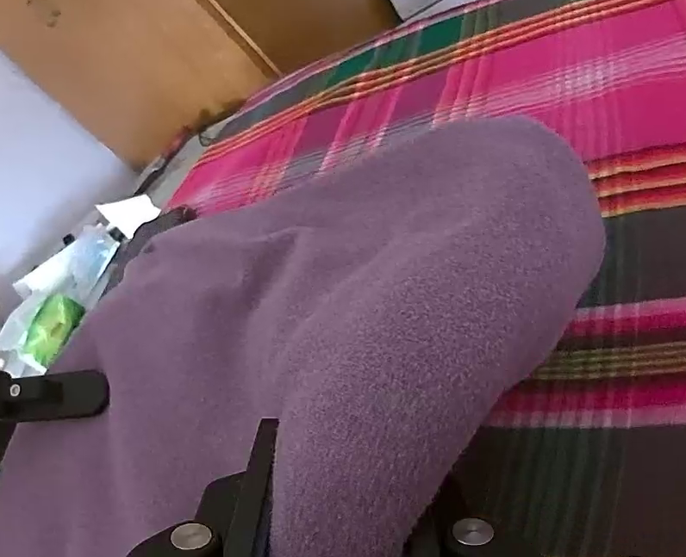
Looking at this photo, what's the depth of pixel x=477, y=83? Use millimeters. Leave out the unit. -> 280
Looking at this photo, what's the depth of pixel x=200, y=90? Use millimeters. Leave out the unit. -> 1113
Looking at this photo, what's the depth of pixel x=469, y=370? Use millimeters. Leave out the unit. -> 99
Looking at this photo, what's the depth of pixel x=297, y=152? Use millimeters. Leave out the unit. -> 364
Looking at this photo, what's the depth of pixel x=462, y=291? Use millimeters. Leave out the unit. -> 106
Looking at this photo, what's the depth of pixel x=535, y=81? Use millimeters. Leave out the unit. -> 248
